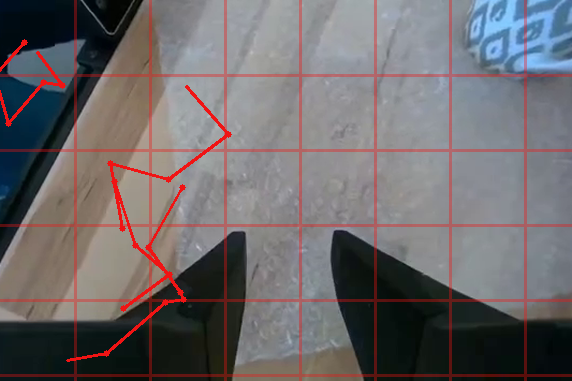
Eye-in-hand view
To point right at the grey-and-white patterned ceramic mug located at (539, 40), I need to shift 13.1 centimeters right and 6.4 centimeters up.
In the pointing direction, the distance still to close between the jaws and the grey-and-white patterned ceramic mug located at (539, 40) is 9.4 centimeters.
